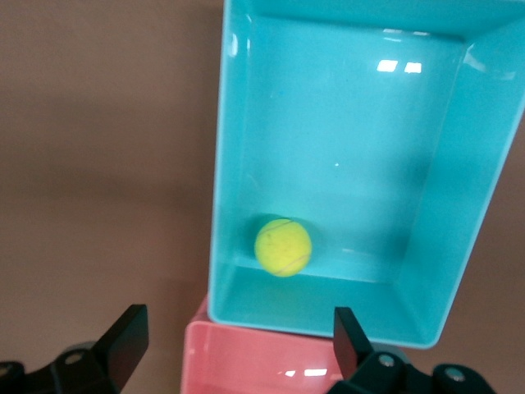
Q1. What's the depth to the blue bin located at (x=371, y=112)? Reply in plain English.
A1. Roughly 342 mm.

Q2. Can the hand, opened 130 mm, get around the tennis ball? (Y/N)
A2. Y

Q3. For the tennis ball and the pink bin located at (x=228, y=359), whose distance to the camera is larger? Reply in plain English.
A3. The pink bin is farther.

